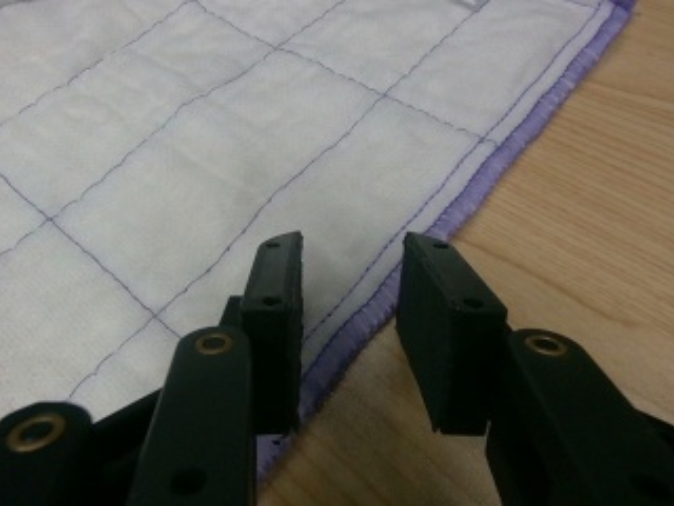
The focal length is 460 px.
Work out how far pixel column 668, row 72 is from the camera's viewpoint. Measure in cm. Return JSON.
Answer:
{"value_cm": 16.2}
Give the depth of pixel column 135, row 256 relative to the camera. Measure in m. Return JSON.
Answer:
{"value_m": 0.118}
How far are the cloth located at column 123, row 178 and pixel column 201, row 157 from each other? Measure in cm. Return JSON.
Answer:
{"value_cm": 2.4}
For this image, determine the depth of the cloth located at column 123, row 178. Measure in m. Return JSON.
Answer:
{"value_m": 0.132}
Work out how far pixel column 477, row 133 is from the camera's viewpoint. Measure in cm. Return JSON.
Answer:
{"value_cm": 14.3}
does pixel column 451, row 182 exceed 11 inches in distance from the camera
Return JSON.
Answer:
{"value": false}
